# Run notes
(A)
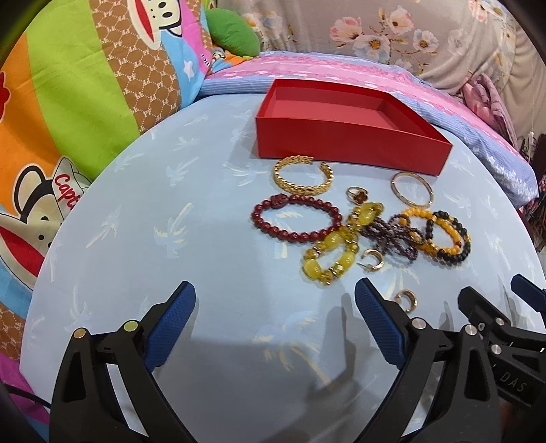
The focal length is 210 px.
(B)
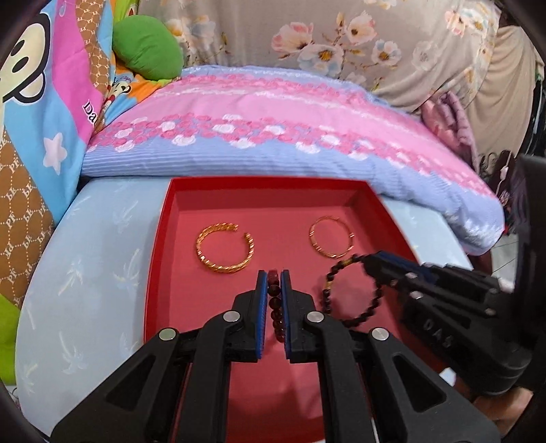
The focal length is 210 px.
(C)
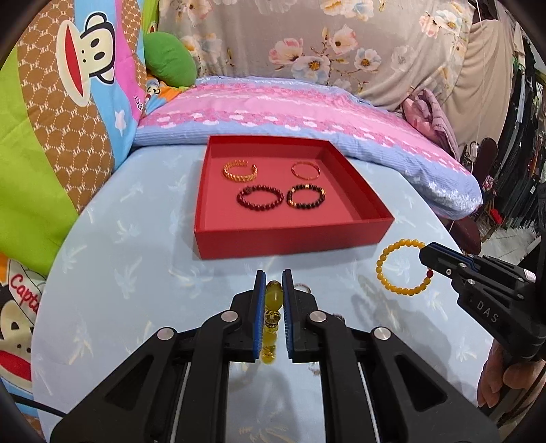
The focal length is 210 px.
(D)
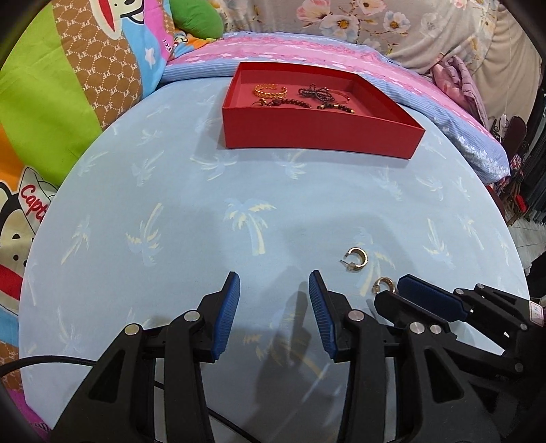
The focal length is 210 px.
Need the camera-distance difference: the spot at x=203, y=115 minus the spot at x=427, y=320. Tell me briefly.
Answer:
About 182 mm further away.
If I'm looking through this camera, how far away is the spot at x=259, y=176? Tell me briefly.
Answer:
That's 193 mm.
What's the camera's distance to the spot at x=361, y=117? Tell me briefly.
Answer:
Depth: 184 mm.
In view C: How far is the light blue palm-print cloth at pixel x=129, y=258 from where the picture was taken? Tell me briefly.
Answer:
It's roughly 207 mm from the lens.
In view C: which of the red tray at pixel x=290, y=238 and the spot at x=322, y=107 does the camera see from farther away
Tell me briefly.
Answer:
The spot at x=322, y=107.
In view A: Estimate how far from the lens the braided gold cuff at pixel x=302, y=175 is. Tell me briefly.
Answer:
208 mm or so.
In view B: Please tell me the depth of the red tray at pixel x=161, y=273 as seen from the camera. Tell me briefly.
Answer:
Approximately 150 mm.
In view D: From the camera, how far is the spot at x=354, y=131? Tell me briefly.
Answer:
Somewhere near 200 mm.
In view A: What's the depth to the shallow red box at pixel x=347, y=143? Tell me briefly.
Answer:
About 201 mm from the camera.
